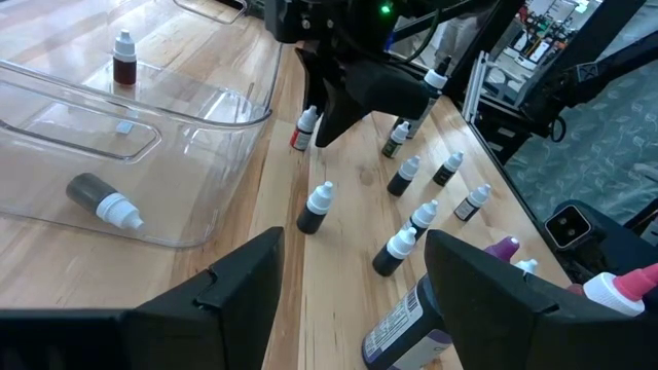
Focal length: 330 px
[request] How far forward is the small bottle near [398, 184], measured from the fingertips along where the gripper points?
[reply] 0.240 m
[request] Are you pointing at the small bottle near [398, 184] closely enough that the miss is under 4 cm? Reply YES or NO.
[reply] NO
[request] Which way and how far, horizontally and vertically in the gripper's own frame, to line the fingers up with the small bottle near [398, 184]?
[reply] right: 0.060 m, then down: 0.062 m
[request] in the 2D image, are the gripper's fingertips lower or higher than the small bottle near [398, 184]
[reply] lower
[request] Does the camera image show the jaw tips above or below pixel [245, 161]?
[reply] below
